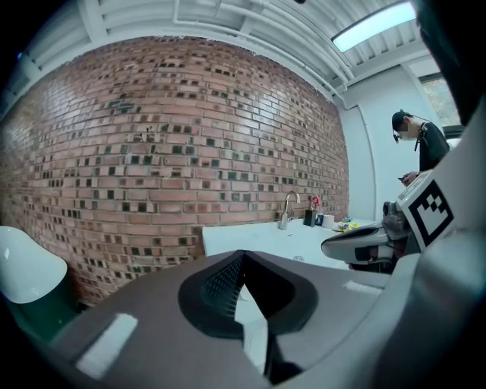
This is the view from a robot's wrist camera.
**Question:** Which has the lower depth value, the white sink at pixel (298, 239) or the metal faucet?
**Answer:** white sink

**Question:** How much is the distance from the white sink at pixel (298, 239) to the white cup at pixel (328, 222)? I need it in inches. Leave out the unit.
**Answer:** 14.5

